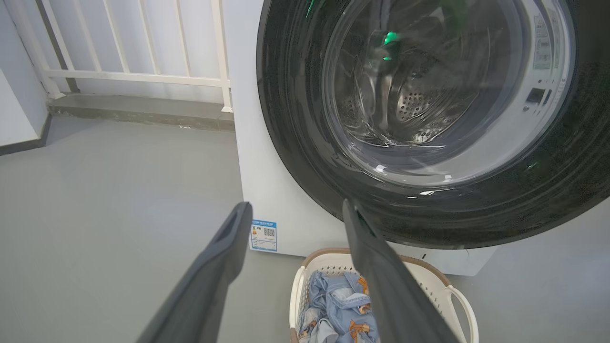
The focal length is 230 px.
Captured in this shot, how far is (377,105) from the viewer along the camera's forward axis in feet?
1.317

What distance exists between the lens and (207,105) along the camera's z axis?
1.283m

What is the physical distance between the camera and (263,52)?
1.035 feet

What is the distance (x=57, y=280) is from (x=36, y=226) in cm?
25.8

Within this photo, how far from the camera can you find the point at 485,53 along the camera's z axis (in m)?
0.325

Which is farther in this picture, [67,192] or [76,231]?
[67,192]

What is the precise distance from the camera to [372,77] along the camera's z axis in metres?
0.374

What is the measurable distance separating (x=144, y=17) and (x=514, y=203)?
1.423 meters

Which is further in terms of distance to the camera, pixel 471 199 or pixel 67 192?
pixel 67 192

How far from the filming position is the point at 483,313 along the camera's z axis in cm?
50.9

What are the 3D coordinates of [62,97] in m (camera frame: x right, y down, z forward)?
(-1.383, -0.390, 1.315)

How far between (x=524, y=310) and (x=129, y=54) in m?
1.735

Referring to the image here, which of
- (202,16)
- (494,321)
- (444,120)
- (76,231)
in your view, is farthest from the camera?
(202,16)

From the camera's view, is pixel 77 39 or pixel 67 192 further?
pixel 77 39

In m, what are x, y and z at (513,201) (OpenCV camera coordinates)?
(0.333, 0.058, 0.364)

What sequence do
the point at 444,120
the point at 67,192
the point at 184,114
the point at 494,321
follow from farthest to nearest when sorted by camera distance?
the point at 184,114 > the point at 67,192 > the point at 494,321 > the point at 444,120

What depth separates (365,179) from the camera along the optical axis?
0.414 metres

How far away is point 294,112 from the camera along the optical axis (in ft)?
1.206

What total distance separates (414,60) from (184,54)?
1087 mm

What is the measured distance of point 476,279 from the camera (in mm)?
577

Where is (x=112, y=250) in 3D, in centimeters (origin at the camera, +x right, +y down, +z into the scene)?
(-49.4, 22.3, 60.6)

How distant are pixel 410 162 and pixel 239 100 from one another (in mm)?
316

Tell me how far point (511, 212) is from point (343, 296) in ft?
1.011
